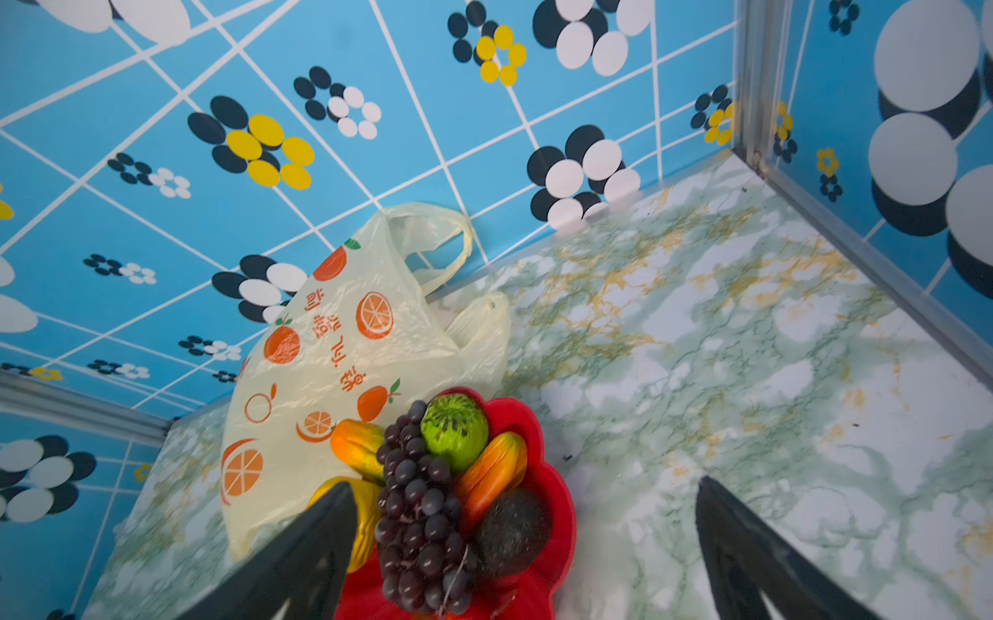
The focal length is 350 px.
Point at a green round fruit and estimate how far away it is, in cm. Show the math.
Location: (453, 424)
Edges: (427, 406), (482, 450)
Size in the image = sqrt((482 - 427)^2 + (450 - 406)^2) = 70 px
Actual size: about 6.8 cm
Distance = focal length * actual size / size in the image = 350 * 6.8 / 70 = 34.0 cm
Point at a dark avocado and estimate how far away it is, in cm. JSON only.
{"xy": [515, 526], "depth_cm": 27.8}
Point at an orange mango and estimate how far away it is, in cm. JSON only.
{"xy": [357, 437], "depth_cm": 34.5}
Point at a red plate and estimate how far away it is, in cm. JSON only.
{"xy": [518, 595], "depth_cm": 29.0}
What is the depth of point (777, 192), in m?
0.404
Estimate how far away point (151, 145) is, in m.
0.387
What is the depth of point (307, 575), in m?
0.075
